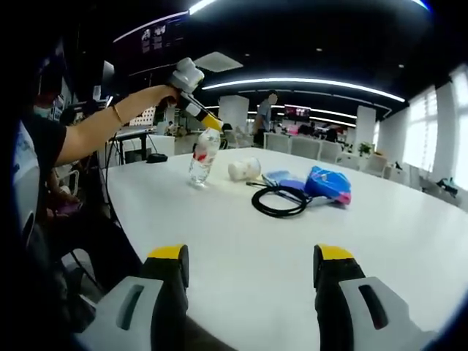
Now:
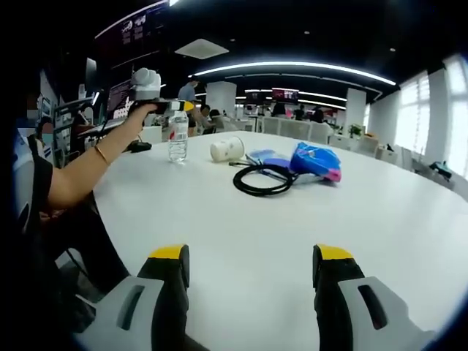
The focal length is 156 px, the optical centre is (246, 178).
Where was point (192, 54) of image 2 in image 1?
[208, 67]
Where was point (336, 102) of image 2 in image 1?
[347, 120]
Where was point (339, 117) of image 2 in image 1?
[349, 135]
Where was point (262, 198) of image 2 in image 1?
[278, 219]
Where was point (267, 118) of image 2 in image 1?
[278, 134]
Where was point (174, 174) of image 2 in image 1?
[193, 190]
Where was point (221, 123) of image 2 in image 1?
[233, 138]
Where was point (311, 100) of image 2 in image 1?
[322, 117]
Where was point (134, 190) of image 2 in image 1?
[155, 203]
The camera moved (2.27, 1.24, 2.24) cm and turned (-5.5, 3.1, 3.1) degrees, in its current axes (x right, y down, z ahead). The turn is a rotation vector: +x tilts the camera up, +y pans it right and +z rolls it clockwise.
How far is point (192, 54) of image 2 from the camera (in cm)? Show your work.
Same point in image 1: (208, 67)
Lens distortion: too large to triangulate
Depth: about 306.1 cm
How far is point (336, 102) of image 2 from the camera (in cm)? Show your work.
Same point in image 1: (347, 120)
Lens distortion: too large to triangulate
Depth: about 460.8 cm
